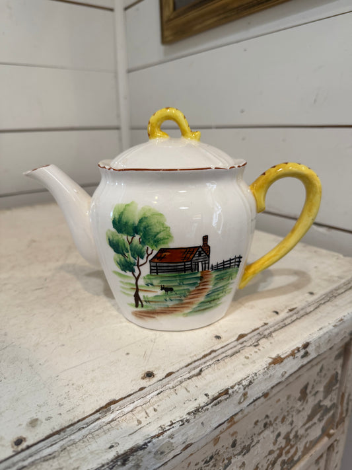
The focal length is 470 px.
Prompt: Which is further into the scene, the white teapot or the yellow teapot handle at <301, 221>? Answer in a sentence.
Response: The yellow teapot handle lies farther out.

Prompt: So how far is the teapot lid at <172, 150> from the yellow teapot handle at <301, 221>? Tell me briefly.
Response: 0.121 metres

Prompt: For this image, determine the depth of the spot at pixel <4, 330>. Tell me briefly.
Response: 0.361 metres.

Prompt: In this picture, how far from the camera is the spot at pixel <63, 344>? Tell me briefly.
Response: Depth: 0.342 metres.

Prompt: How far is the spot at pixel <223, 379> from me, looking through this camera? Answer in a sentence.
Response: It's 0.309 metres away.

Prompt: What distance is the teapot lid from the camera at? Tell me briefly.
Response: 0.347 metres.

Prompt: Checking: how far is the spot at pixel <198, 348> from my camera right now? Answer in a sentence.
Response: The spot at pixel <198, 348> sits about 0.338 metres away.

